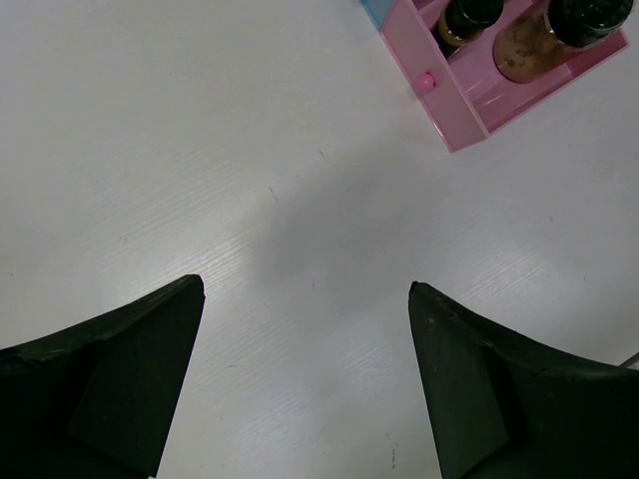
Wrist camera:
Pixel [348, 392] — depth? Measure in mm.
415 mm

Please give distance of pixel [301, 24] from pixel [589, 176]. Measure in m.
0.357 m

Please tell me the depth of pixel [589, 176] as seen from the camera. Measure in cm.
43.7 cm

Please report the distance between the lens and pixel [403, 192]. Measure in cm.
41.5 cm

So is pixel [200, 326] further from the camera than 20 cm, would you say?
yes

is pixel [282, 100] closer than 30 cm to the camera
no

